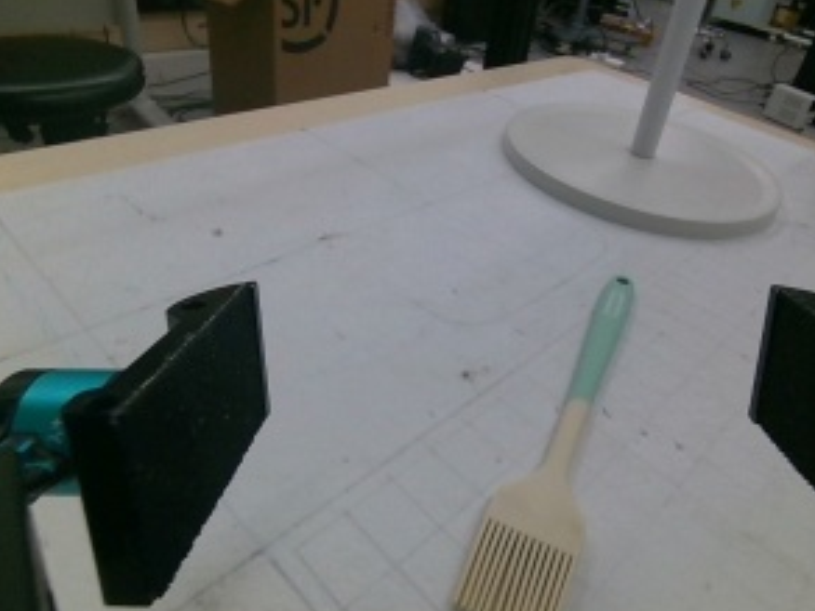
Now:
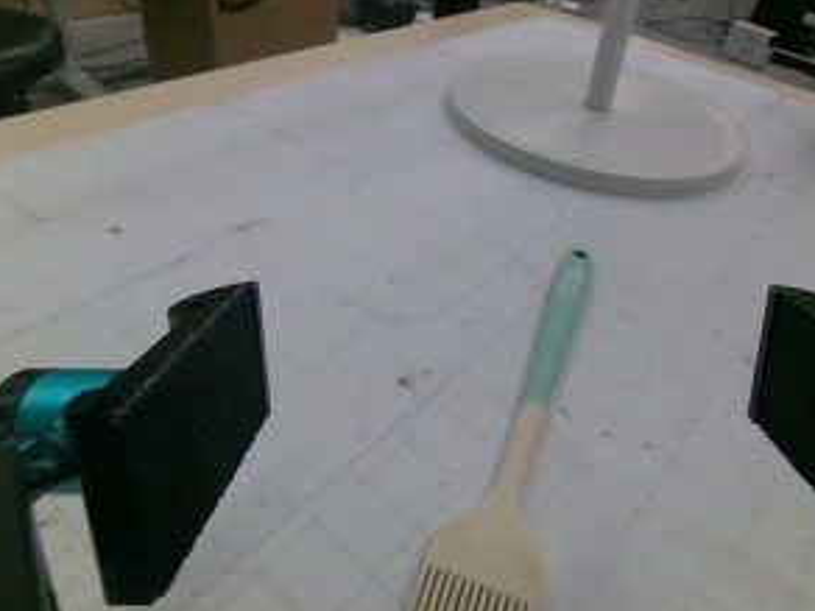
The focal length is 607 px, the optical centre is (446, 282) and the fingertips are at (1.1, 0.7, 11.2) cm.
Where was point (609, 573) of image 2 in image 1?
[642, 544]
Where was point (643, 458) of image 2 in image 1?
[675, 456]
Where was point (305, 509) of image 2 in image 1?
[383, 468]
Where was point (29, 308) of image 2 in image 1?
[150, 290]
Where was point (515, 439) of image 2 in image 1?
[563, 428]
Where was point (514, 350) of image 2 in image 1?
[563, 356]
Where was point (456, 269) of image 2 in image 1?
[511, 286]
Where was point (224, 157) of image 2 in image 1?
[307, 178]
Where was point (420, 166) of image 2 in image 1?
[479, 196]
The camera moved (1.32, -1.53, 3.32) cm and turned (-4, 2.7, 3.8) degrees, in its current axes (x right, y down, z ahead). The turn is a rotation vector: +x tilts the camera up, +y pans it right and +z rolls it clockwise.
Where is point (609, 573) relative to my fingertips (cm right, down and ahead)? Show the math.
Match in image 1: (642, 544)
Lens distortion: small
Without the rotation = (642, 544) rotated by (4, -2.7, -3.8) degrees = (621, 480)
Disparity in y = 480 − 573 = -93 px
Pixels from centre = 480 − 282 = 198 px
Depth = (focal length × move down − pixels from centre × move ahead) ÷ disparity = (607 × (-1.53) − 198 × 3.32) ÷ (-93) = (-928.71 − 657.36) ÷ (-93) = -1586.07 ÷ (-93) = 17.1 cm
Right of the camera = (x − centre x) × depth ÷ focal length = (609 − 446) × 17.1 ÷ 607 = 4.6 cm
Down from the camera = (y − centre y) × depth ÷ focal length = (573 − 282) × 17.1 ÷ 607 = 8.2 cm
From the fingertips = (right, down, depth) − fingertips = (4.6, 8.2, 17.1) − (1.1, 0.7, 11.2) = (3.5, 7.5, 5.9) cm
Between the fingers? no
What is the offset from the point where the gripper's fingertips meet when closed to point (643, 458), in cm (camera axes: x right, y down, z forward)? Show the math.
Match in image 1: (675, 456)
Lens distortion: small
Without the rotation = (675, 456) rotated by (4, -2.7, -3.8) degrees = (649, 395)
Disparity in y = 395 − 458 = -63 px
Pixels from centre = 395 − 282 = 113 px
Depth = (focal length × move down − pixels from centre × move ahead) ÷ disparity = (607 × (-1.53) − 113 × 3.32) ÷ (-63) = (-928.71 − 375.16) ÷ (-63) = -1303.87 ÷ (-63) = 20.7 cm
Right of the camera = (x − centre x) × depth ÷ focal length = (643 − 446) × 20.7 ÷ 607 = 6.7 cm
Down from the camera = (y − centre y) × depth ÷ focal length = (458 − 282) × 20.7 ÷ 607 = 6.0 cm
From the fingertips = (right, down, depth) − fingertips = (6.7, 6.0, 20.7) − (1.1, 0.7, 11.2) = (5.6, 5.3, 9.5) cm
Between the fingers? no
